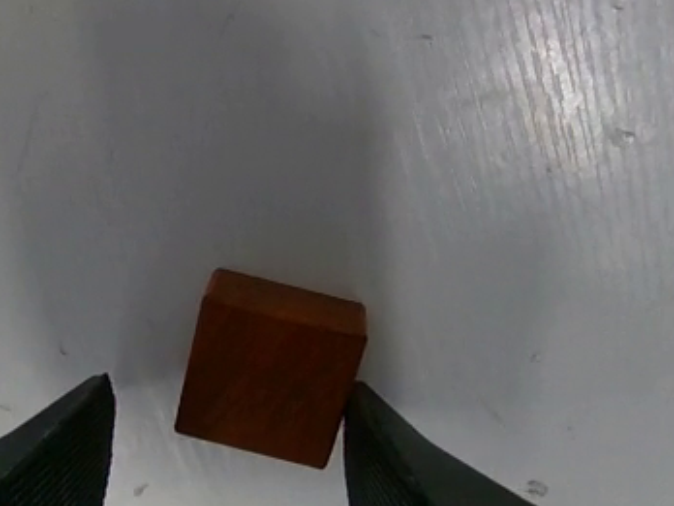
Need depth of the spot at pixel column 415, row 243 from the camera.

The spot at pixel column 415, row 243 lies at roughly 140 mm from the camera.

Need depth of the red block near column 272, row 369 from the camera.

The red block near column 272, row 369 lies at roughly 135 mm from the camera.

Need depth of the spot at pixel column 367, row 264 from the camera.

The spot at pixel column 367, row 264 lies at roughly 141 mm from the camera.

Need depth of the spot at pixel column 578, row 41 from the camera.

The spot at pixel column 578, row 41 lies at roughly 128 mm from the camera.

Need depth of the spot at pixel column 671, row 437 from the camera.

The spot at pixel column 671, row 437 lies at roughly 153 mm from the camera.

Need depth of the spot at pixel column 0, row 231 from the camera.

The spot at pixel column 0, row 231 lies at roughly 139 mm from the camera.

